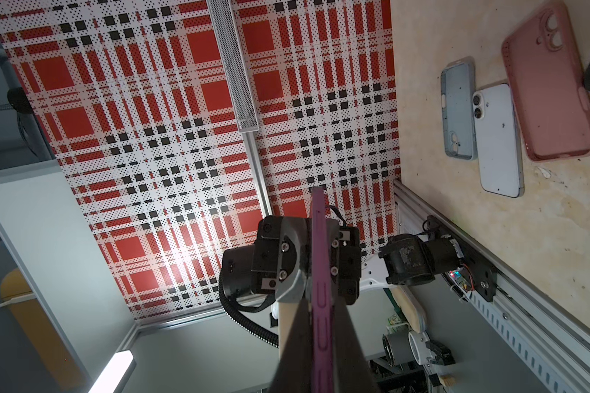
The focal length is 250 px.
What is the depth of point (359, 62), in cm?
69.5
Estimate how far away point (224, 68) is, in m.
0.62
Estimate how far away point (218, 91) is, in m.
0.67
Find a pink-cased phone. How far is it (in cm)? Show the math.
Location: (556, 115)
Opposite edges: (529, 18), (567, 157)
Size in pixels = sqrt((567 - 529)**2 + (157 - 18)**2) = 144 px
True size ~ 15.4 cm
Depth = focal length * true size / size in pixels = 250 * 15.4 / 144 = 26.7 cm
